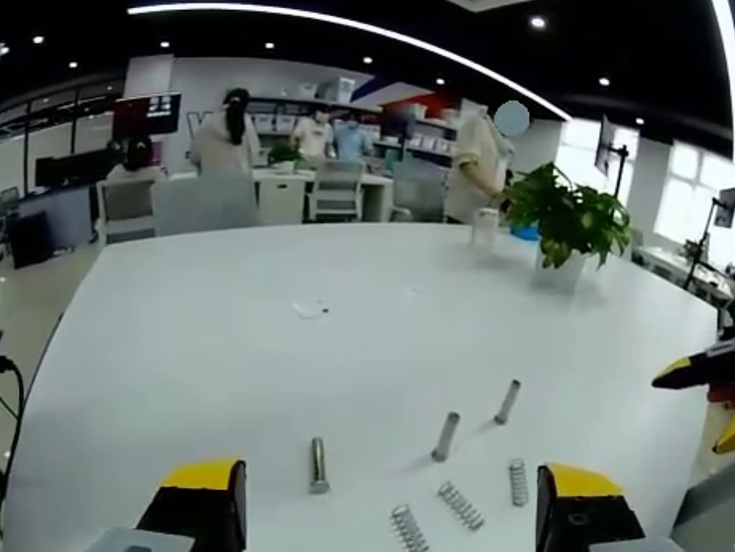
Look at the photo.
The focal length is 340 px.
Q: Which is nearer to the camera, would you say: the surface at (552, 110) or the surface at (444, 279)?
A: The surface at (444, 279)
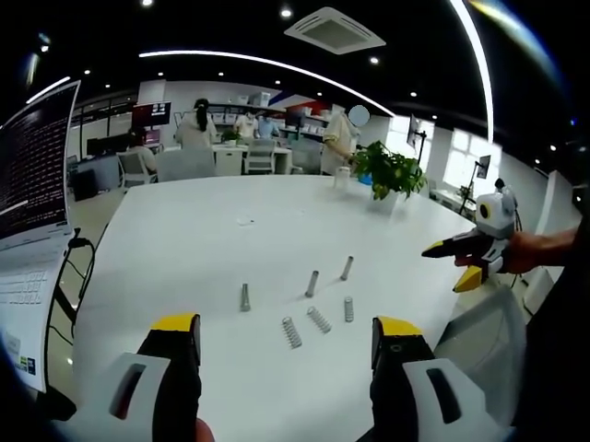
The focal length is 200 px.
Q: Which is nearer to the camera, would you say: the surface at (226, 366) or the surface at (414, 90)?
A: The surface at (226, 366)
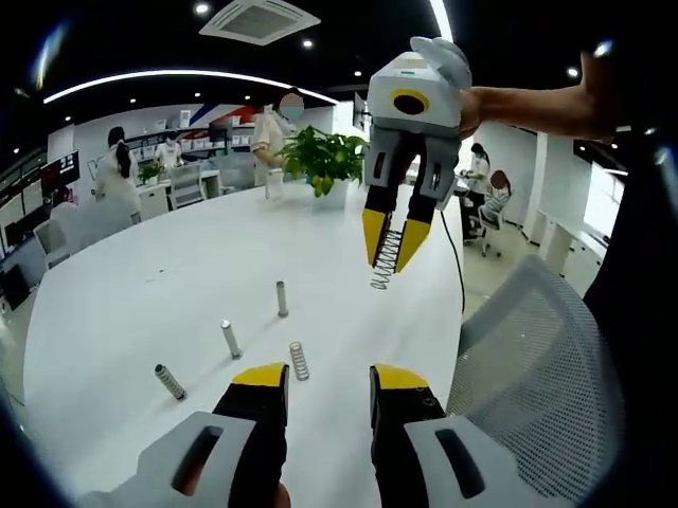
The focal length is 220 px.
Q: Which is nearer to the camera, would you say: the surface at (286, 84) or the surface at (334, 387)?
A: The surface at (334, 387)
